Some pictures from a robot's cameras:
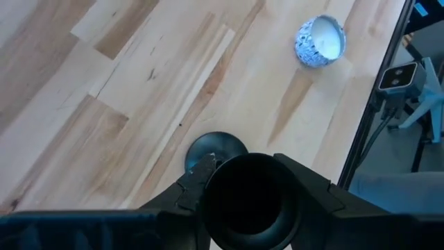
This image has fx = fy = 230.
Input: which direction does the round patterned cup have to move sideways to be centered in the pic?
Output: Left
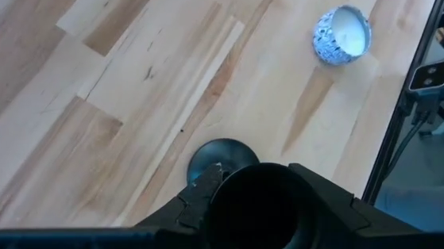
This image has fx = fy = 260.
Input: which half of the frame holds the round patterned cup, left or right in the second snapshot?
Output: Right
